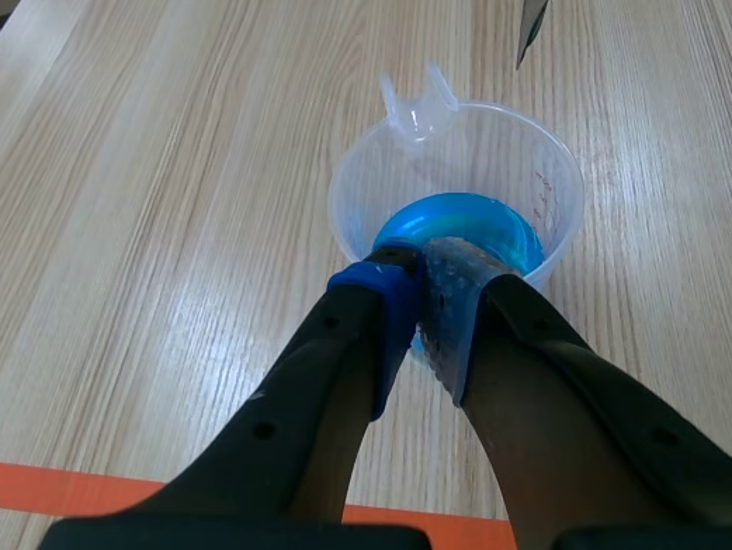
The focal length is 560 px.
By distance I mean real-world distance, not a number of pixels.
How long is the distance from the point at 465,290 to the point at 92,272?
0.918ft

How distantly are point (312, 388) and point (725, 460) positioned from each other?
2.02 inches

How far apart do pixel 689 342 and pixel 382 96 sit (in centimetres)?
22.9

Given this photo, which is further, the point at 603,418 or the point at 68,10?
the point at 68,10

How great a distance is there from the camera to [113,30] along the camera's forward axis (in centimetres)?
44.7

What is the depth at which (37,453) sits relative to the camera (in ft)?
0.885

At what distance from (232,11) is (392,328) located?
40.6 centimetres

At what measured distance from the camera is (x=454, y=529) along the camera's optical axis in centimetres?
22.5

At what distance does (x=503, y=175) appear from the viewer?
0.805 feet

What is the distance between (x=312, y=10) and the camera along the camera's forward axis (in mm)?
419

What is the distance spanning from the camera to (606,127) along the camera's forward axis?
0.319 metres

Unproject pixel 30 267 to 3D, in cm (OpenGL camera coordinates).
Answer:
(-20.3, 0.4, -33.2)

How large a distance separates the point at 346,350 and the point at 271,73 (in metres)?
0.346

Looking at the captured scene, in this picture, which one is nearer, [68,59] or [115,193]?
[115,193]

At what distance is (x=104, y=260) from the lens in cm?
32.5

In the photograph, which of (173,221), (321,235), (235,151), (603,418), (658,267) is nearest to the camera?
(603,418)

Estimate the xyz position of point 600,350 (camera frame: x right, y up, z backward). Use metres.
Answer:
(0.108, -0.035, -0.253)

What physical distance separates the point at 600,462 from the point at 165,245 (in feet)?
0.975

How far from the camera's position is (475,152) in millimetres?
243

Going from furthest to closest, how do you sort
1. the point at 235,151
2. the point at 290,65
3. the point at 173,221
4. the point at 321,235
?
the point at 290,65
the point at 235,151
the point at 173,221
the point at 321,235

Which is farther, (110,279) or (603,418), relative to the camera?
(110,279)

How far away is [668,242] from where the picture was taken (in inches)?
10.85

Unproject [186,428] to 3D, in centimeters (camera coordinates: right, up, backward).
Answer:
(-8.6, -7.4, -26.5)
